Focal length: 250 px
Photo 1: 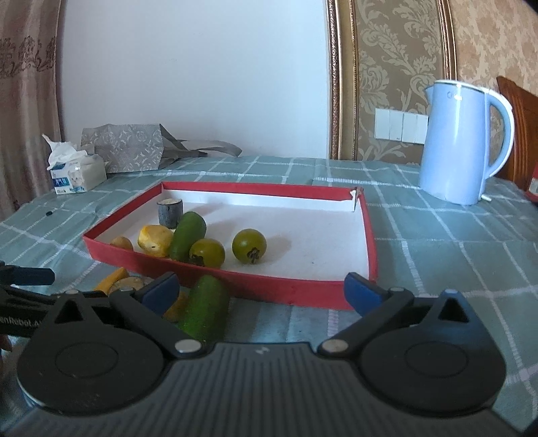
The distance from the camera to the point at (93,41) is 72.5 centimeters.
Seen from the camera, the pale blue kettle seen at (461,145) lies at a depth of 34.0 centimeters.
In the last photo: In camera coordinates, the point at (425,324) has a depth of 5.8 centimeters.
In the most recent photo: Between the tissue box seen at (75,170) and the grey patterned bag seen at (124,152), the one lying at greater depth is the grey patterned bag.
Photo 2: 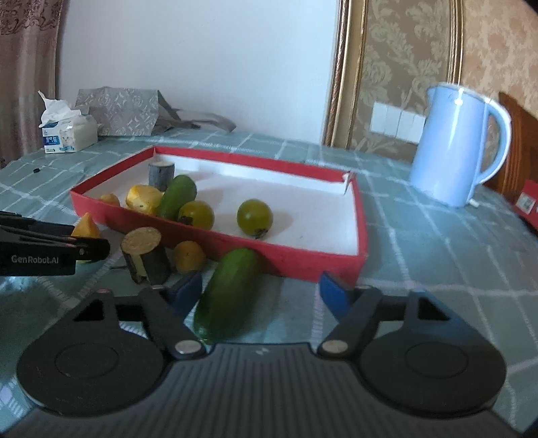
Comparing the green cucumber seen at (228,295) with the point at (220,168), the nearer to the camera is the green cucumber seen at (228,295).
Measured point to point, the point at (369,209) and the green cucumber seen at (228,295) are 25.4 centimeters apart.
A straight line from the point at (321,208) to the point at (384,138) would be 49.7 centimeters long.
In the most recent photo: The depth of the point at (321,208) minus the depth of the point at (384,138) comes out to -34.5 centimeters.
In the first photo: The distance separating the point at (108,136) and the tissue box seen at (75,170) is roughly 14.6 centimeters.
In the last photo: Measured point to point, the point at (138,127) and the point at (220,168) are 32.4 centimeters apart.
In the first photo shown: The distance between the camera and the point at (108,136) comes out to 56.1 centimeters.
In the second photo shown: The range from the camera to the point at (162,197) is 24.9 centimeters.
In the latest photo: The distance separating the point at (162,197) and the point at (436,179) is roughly 46.5 centimeters.
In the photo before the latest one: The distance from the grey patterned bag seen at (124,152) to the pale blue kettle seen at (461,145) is 75.7 centimeters.
